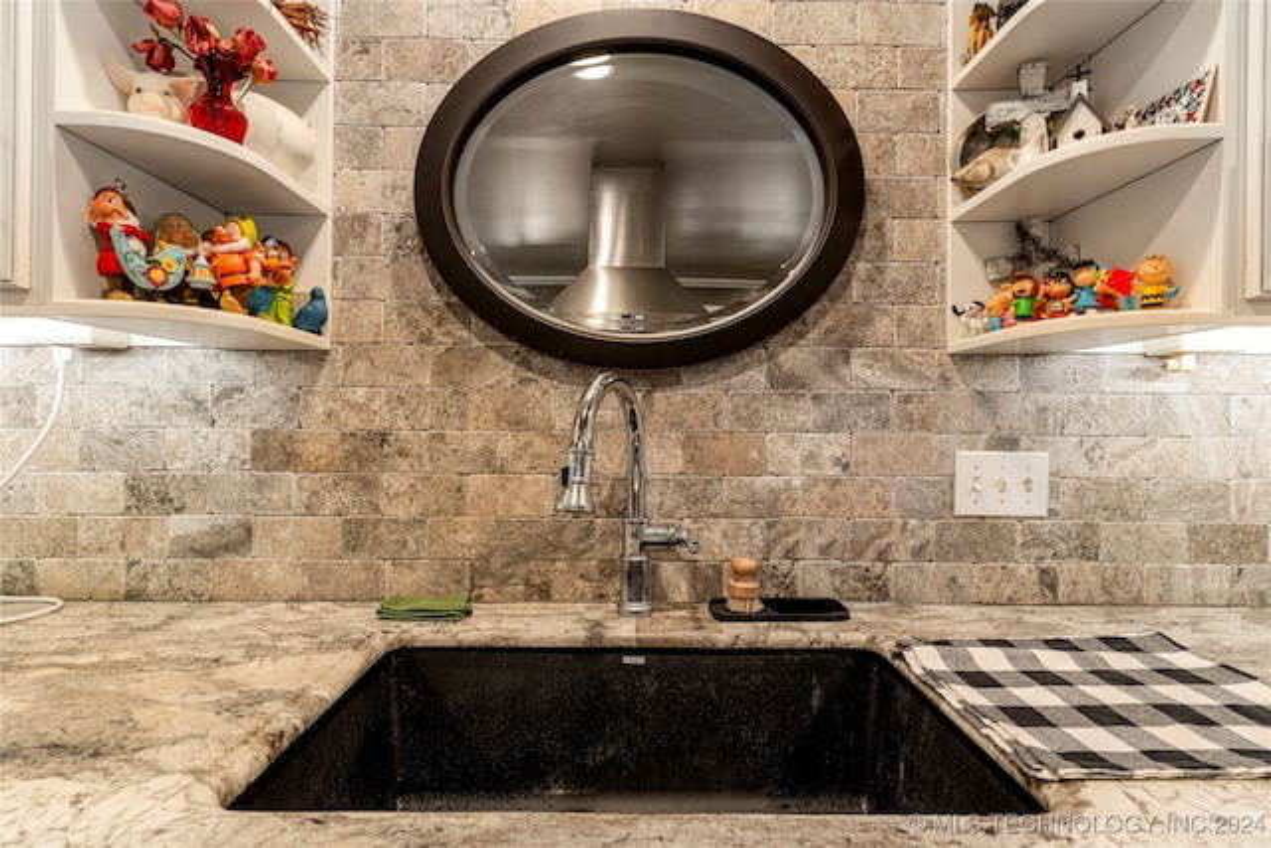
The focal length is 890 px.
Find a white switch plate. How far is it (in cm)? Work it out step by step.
Position in the image: (1001, 483)
Edges: (954, 483), (1049, 483)
Size in the image = 1049 - 954 = 95 px
Physical size ≈ 16.7 cm
Distance from the camera = focal length * physical size / size in the image = 890 * 16.7 / 95 = 156.5 cm
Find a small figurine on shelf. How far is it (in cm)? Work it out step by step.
Position in the image: (130, 229)
Edges: (112, 183), (120, 298)
Size in the image = sqrt((120 - 112)^2 + (298 - 183)^2) = 115 px
Physical size ≈ 15.9 cm
Distance from the camera = focal length * physical size / size in the image = 890 * 15.9 / 115 = 123.1 cm
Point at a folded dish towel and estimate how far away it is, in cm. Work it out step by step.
Position in the image: (425, 608)
Edges: (376, 610), (471, 606)
Size in the image = sqrt((471 - 376)^2 + (610 - 606)^2) = 95 px
Physical size ≈ 15.4 cm
Distance from the camera = focal length * physical size / size in the image = 890 * 15.4 / 95 = 144.3 cm
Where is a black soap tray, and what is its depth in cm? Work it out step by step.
Position in the image: (783, 610)
Edges: (711, 610), (847, 610)
Size in the image = 847 - 711 = 136 px
Physical size ≈ 22.4 cm
Distance from the camera = focal length * physical size / size in the image = 890 * 22.4 / 136 = 146.6 cm
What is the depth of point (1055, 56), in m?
1.460
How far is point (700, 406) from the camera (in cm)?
156.1
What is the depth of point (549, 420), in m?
1.553
